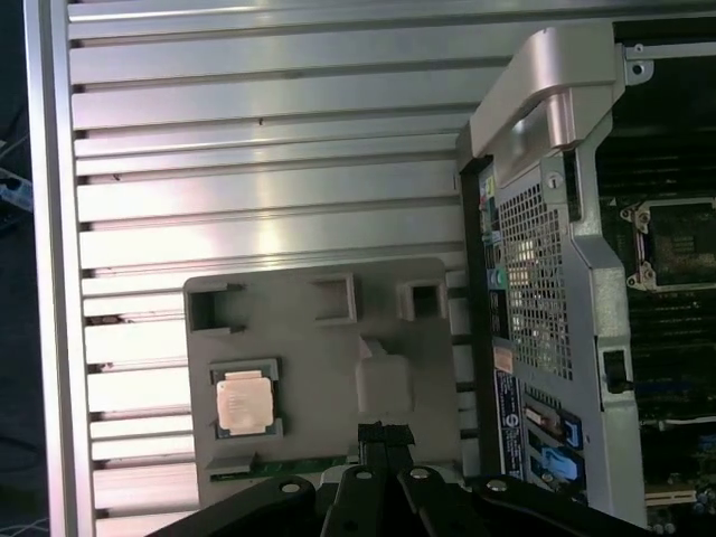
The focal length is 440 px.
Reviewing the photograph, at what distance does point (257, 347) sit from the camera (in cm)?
36.2

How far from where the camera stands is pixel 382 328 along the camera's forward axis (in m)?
0.365

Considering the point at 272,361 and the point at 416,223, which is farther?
the point at 416,223

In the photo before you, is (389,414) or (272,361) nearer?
(389,414)

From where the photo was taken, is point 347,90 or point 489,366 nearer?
point 489,366

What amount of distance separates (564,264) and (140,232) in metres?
0.324

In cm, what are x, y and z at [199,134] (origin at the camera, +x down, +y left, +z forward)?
(-11.9, 13.5, 37.5)

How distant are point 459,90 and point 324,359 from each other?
0.843 ft

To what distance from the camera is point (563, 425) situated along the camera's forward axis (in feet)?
0.776

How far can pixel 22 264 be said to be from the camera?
1.164m

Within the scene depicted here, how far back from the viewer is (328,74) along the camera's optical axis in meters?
0.379

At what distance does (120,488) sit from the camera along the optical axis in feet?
1.188

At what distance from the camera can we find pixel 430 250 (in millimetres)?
376

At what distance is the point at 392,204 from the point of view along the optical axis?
14.84 inches

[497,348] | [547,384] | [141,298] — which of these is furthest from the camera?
[141,298]

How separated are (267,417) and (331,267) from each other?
0.129 meters

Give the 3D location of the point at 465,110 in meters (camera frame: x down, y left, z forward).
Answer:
(-0.142, -0.094, 0.381)

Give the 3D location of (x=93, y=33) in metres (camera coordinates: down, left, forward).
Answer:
(-0.207, 0.227, 0.376)

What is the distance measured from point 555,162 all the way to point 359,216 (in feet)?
0.595

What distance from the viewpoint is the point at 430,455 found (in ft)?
1.190

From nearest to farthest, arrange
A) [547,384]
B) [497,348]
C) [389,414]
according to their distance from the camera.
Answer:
[389,414], [547,384], [497,348]

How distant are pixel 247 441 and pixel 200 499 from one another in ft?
0.219

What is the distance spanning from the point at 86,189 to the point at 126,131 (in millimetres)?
60
